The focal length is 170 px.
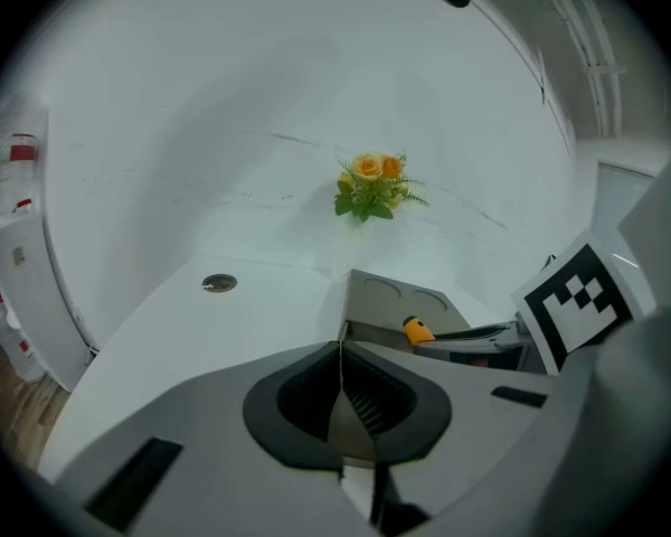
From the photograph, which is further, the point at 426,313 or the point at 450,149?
the point at 450,149

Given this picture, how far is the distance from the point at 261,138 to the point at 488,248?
89.2 cm

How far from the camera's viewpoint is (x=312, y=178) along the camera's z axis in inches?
13.51

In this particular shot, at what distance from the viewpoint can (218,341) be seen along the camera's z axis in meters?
0.191

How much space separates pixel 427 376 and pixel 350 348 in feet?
0.150

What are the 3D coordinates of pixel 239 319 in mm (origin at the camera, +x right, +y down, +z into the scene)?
(-146, 78, 235)

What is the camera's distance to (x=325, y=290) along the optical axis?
1.199 ft

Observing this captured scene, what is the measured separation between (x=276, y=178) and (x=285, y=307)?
26.7cm

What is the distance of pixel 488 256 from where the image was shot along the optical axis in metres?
0.600

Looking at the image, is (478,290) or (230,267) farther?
(478,290)

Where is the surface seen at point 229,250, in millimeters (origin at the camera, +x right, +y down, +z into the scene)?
(-254, -43, 369)

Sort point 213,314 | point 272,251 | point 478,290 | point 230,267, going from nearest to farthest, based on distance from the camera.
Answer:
1. point 213,314
2. point 230,267
3. point 272,251
4. point 478,290

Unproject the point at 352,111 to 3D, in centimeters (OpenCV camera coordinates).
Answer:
(3.6, -34.8, 28.9)

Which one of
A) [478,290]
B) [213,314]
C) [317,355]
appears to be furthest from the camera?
[478,290]

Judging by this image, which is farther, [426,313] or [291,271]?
[291,271]

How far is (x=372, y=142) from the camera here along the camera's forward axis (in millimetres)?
330

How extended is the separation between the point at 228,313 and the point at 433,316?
34.1 centimetres

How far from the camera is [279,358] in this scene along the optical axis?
83 millimetres

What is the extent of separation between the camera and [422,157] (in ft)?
1.198

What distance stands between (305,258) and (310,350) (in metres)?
0.342

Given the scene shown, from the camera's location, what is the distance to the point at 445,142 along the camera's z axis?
35.5cm

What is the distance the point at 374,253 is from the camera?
46.4 centimetres

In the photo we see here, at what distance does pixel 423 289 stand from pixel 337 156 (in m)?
0.360
